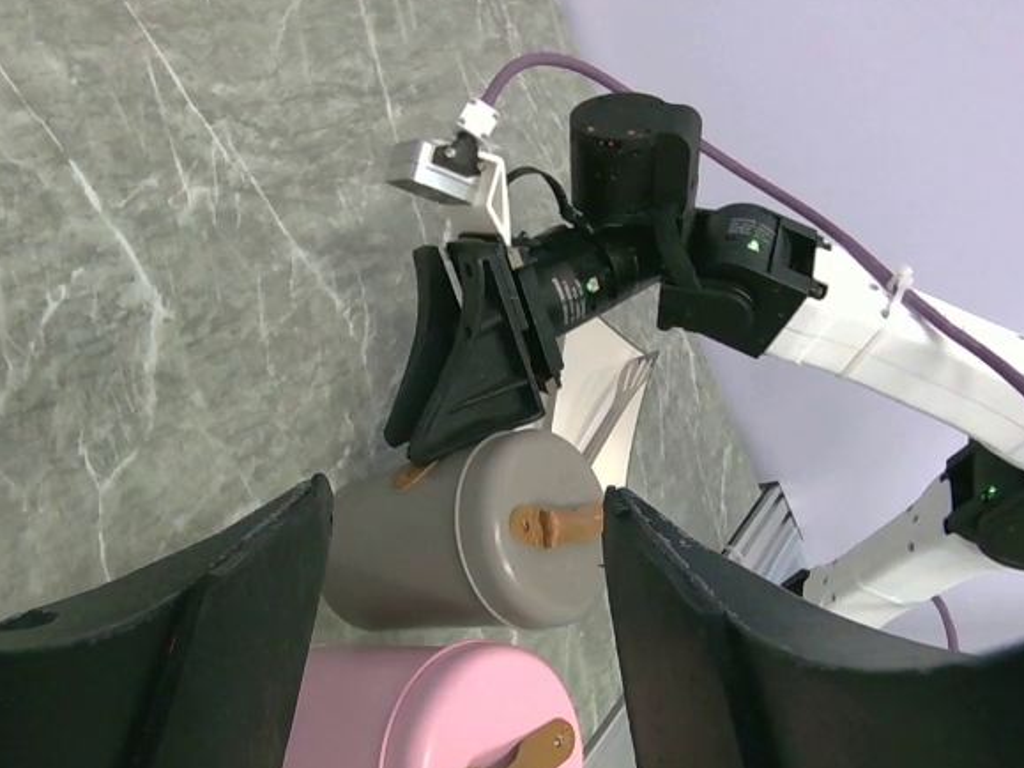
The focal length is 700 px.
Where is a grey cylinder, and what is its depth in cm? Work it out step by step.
Location: (427, 554)
Edges: (464, 452), (464, 625)
Size in the image = 625 − 452 = 173 px
Real size ≈ 9.3 cm
Depth = focal length × real size / size in the image = 700 × 9.3 / 173 = 37.6 cm
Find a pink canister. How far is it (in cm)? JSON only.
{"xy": [453, 740], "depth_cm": 29.0}
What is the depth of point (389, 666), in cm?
33.6
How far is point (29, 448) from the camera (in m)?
0.348
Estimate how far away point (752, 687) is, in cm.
6.4
